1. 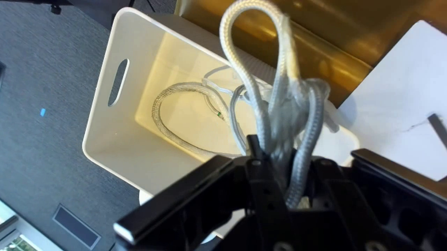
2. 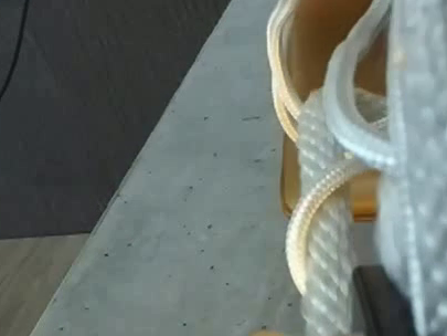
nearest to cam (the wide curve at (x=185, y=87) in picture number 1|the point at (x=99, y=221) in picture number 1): The wide curve at (x=185, y=87) in picture number 1
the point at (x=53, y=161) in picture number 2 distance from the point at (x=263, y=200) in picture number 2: 1.19 m
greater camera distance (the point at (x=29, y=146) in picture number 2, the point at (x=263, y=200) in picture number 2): The point at (x=29, y=146) in picture number 2
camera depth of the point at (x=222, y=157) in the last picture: 0.87 m
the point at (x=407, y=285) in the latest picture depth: 0.14 m
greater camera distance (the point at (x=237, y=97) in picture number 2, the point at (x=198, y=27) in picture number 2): The point at (x=198, y=27) in picture number 2
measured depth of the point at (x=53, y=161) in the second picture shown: 1.90 m
